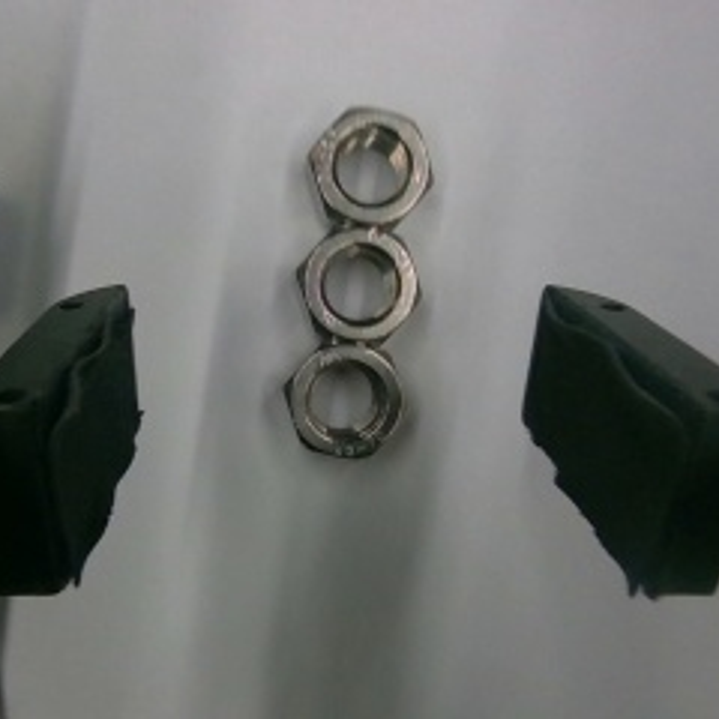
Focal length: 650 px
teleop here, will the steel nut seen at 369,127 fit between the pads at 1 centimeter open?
no
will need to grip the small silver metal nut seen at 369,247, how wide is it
~2.1 centimeters
